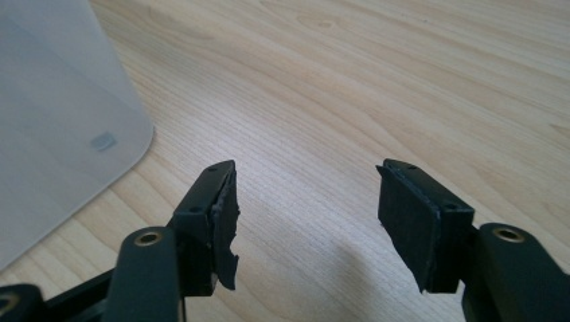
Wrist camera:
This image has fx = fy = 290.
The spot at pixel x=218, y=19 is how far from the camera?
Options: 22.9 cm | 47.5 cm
22.9 cm

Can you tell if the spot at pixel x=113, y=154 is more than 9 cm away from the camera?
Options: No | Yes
Yes

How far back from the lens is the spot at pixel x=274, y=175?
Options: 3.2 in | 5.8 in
5.8 in

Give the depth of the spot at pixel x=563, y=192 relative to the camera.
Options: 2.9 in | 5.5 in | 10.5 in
5.5 in

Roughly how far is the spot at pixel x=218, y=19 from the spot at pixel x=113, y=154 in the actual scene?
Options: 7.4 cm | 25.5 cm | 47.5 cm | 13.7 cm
13.7 cm

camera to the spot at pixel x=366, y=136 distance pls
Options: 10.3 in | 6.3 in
6.3 in

